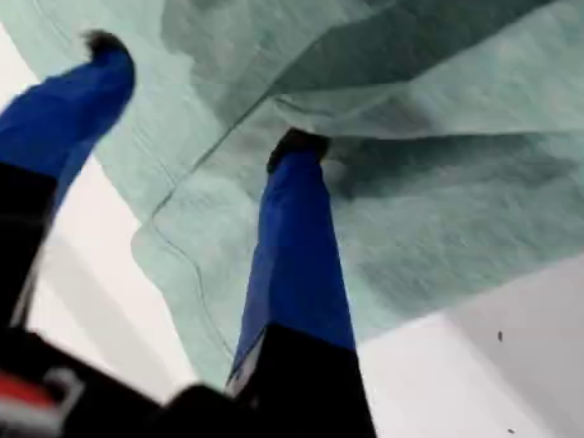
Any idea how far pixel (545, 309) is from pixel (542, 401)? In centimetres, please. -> About 3.0 centimetres
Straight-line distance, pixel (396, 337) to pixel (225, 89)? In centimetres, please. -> About 8.9 centimetres
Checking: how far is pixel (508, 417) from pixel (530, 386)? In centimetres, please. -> About 1.3 centimetres
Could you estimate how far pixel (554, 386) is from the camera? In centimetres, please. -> About 16.7 centimetres
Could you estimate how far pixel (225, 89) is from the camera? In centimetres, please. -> About 17.1 centimetres
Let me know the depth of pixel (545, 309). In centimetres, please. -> About 15.8 centimetres
